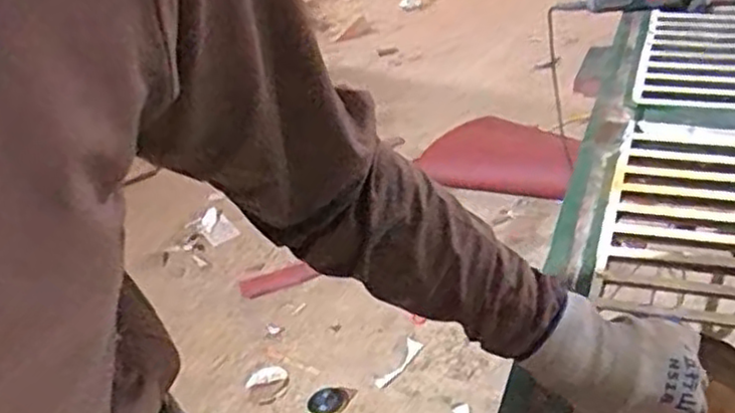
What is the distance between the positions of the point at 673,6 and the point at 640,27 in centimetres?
7.7

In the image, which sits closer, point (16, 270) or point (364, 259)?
point (16, 270)

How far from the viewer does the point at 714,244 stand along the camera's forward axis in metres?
0.740

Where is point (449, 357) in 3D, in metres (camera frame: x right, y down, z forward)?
(0.198, 0.354, 1.681)

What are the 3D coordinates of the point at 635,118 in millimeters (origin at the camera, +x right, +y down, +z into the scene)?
(362, -121, 943)

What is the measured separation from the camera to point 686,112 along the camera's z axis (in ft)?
3.190

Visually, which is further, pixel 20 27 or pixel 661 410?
pixel 661 410

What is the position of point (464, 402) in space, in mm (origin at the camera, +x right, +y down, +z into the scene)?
(208, 417, 1512)

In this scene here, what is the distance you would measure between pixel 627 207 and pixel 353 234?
47.3 centimetres

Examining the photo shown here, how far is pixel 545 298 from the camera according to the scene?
44.4 cm

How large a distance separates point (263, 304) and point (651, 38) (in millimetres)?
1208

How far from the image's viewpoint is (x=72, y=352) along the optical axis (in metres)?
0.270

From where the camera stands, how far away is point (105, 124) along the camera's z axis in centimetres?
24.7

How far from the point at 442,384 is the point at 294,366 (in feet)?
1.208

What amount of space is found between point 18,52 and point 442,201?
0.267 meters

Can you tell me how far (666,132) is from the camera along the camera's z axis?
913mm

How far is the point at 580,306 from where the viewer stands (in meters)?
0.451

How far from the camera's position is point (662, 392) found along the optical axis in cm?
44.1

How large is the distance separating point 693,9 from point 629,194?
57.6cm

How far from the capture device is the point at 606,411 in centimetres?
45.3

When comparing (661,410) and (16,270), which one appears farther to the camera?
(661,410)
